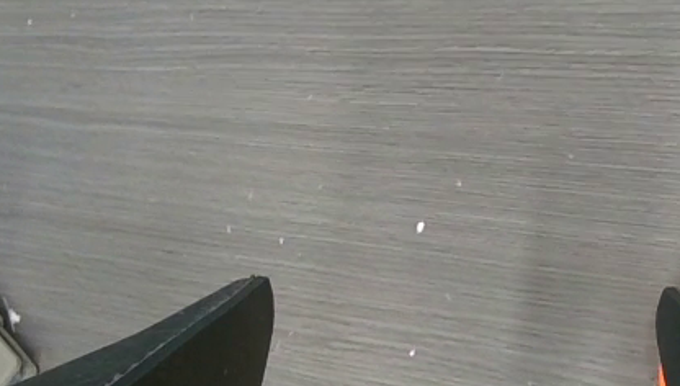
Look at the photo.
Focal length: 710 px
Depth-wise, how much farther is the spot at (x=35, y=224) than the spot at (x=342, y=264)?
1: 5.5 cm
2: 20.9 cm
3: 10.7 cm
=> 3
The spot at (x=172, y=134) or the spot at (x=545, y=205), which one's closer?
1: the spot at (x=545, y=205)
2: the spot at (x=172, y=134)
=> 1
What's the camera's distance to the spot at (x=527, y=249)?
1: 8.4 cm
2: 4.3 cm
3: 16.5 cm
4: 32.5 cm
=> 4
